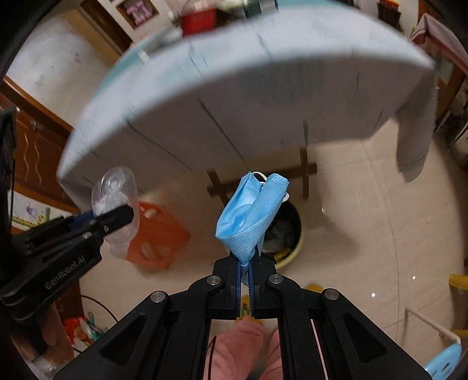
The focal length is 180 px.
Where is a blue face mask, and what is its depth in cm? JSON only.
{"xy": [252, 207], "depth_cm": 10.3}
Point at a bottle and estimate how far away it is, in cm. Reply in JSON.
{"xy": [116, 189], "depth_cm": 13.9}
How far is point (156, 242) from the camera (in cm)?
70.2
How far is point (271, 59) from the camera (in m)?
0.11
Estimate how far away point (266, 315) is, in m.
0.07
